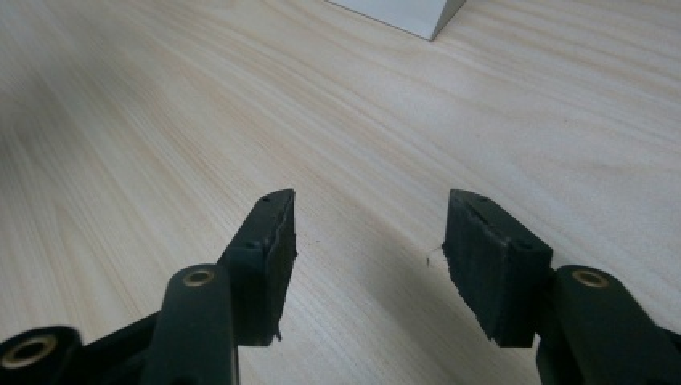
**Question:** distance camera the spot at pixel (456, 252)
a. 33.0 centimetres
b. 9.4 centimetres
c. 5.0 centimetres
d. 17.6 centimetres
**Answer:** b.

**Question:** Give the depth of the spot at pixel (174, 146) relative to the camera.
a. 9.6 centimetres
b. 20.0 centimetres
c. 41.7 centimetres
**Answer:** b.

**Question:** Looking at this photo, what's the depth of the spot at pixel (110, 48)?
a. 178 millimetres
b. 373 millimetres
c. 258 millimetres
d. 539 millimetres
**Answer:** c.

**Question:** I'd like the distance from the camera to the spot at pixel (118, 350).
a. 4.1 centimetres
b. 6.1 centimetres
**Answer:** b.

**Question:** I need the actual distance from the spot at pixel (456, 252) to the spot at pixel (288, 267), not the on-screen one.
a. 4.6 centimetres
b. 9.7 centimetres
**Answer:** a.

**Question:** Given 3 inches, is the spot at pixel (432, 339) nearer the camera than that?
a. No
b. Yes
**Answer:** a.

